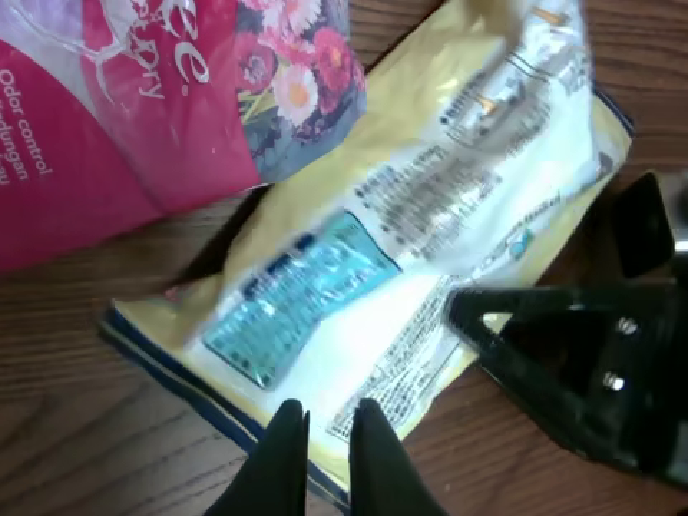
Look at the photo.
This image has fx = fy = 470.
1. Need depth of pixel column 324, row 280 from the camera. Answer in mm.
Estimated at 166 mm.
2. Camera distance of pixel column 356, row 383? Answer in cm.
That's 17.8 cm.
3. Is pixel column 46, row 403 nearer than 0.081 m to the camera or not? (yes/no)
No
